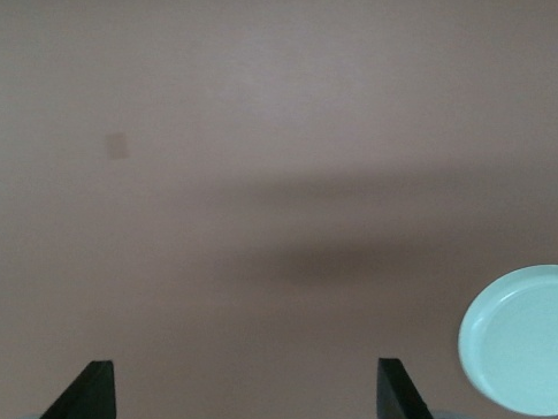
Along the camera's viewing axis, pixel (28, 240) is 53.6 cm out.
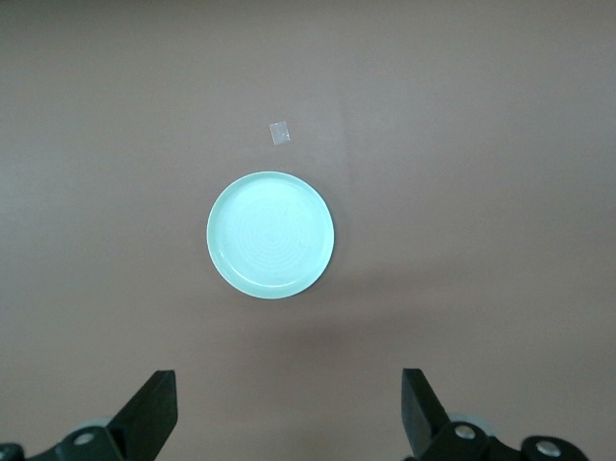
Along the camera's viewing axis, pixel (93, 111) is 56.1 cm out.
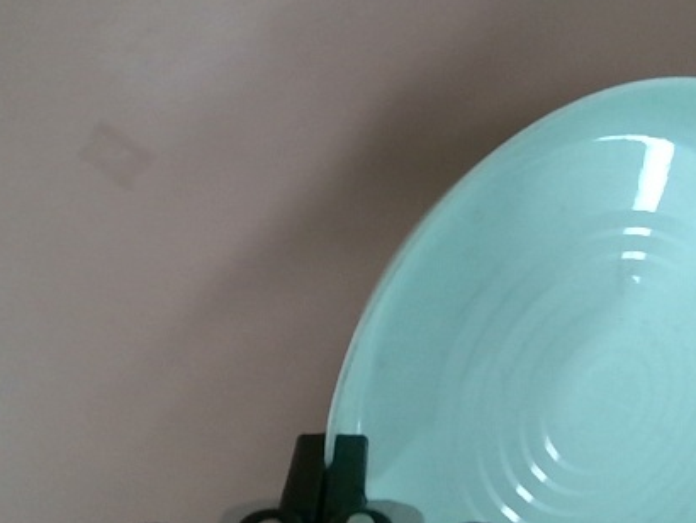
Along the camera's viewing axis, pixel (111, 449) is 36.3 cm out.
